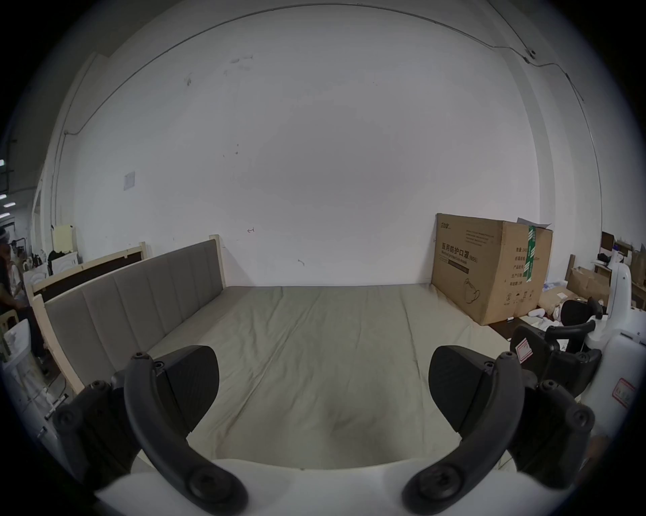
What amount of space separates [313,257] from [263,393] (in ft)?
2.942

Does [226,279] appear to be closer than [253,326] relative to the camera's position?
No

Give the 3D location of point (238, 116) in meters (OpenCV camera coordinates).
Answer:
(-0.597, -1.001, 1.012)

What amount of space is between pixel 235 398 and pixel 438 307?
1004 millimetres

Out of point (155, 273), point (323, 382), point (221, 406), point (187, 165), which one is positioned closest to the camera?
point (221, 406)

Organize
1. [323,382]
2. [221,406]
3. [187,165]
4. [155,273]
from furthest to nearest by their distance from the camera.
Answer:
1. [187,165]
2. [155,273]
3. [323,382]
4. [221,406]

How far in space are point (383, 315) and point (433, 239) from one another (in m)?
0.711

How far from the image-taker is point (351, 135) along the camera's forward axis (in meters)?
1.045

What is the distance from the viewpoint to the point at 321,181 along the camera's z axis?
1126 mm

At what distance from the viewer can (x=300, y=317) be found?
2.853 feet

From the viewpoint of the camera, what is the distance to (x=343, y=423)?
0.355 meters

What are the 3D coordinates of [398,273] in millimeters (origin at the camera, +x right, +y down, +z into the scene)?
(521, 101, 1254)

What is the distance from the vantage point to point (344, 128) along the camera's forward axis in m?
1.034

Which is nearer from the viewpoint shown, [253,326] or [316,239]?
[253,326]

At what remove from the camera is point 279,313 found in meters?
0.909

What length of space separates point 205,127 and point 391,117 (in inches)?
52.17

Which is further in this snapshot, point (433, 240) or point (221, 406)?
point (433, 240)

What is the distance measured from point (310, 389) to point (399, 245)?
3.373ft

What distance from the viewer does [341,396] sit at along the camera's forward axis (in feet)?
1.448

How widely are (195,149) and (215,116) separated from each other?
0.293 meters

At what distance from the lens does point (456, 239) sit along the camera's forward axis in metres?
0.945

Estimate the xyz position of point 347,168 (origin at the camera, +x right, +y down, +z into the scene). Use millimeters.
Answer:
(148, -563, 1101)

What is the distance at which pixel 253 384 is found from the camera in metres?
0.473
